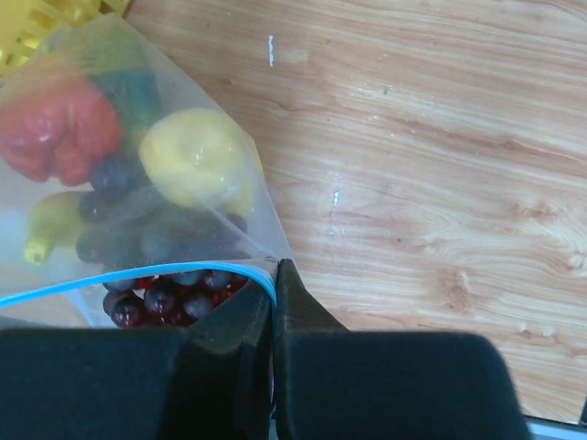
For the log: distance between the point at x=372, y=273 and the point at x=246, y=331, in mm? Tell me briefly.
Roughly 290 mm in a straight line.
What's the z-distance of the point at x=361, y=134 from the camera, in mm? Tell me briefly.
Approximately 335 mm.
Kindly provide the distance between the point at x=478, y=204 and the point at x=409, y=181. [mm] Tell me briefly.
Somewhere around 70 mm.
